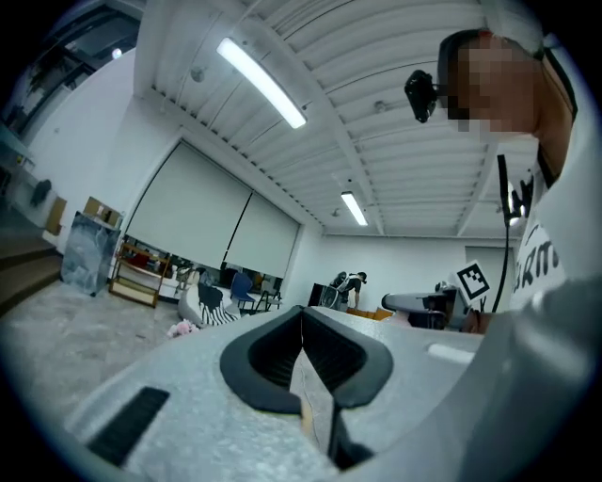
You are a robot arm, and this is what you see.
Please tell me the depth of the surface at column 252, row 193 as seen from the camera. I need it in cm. Roughly 307 cm from the viewpoint.
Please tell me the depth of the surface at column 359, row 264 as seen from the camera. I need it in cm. Roughly 386 cm from the viewpoint.
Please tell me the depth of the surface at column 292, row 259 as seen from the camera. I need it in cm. Roughly 396 cm from the viewpoint.
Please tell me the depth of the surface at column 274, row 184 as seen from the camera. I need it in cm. Roughly 319 cm from the viewpoint.
